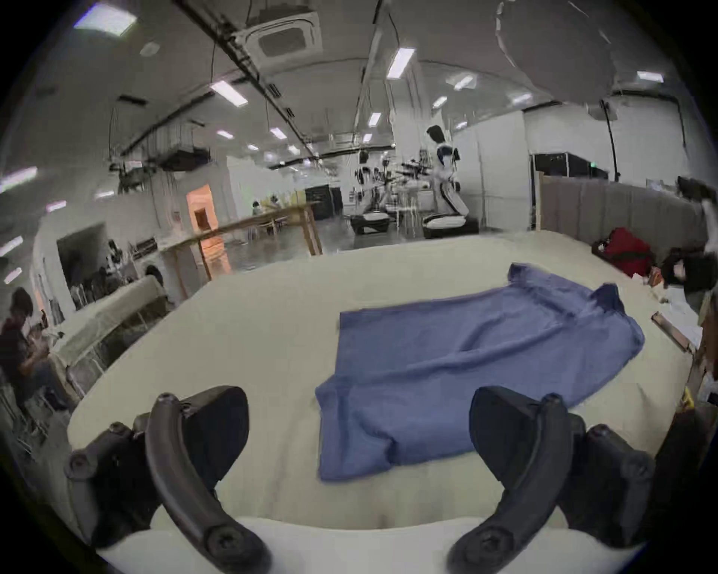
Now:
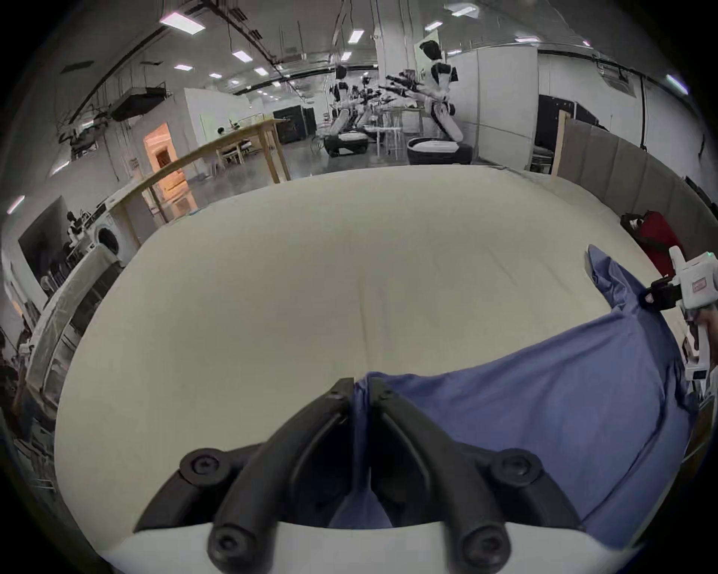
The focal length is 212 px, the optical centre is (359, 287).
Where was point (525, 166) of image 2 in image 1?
[527, 227]
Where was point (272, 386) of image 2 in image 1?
[331, 339]
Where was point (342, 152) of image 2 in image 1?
[366, 230]
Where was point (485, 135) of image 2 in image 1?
[490, 204]
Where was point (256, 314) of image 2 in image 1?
[320, 316]
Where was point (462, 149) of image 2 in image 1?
[469, 222]
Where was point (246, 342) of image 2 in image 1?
[315, 326]
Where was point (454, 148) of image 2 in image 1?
[461, 222]
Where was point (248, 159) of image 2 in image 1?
[281, 231]
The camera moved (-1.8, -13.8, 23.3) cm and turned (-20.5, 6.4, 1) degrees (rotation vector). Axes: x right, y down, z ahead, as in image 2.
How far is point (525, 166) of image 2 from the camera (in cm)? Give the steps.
Same point in image 1: (527, 227)
Lens distortion: too large to triangulate
Estimated depth ≈ 171.4 cm
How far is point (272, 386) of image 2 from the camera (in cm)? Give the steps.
Same point in image 1: (331, 339)
Lens distortion: too large to triangulate
Estimated depth ≈ 17.9 cm
